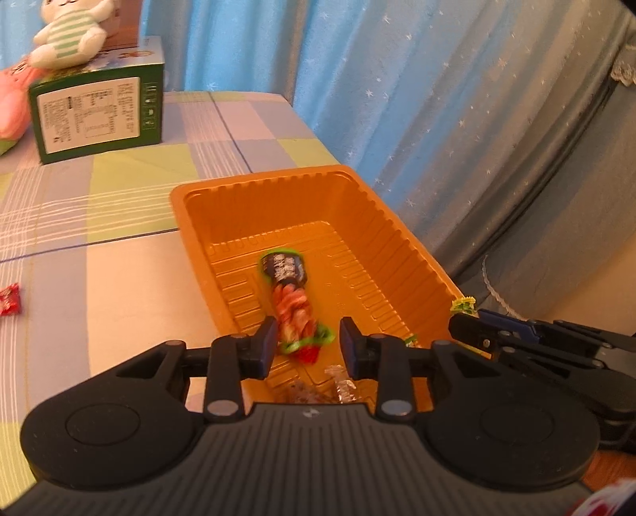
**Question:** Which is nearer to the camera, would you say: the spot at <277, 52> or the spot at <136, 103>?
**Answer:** the spot at <136, 103>

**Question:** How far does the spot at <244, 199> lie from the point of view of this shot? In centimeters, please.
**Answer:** 28.8 cm

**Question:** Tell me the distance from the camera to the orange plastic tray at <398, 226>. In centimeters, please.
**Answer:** 29.9 cm

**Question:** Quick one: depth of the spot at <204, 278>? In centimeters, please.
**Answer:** 19.8 cm

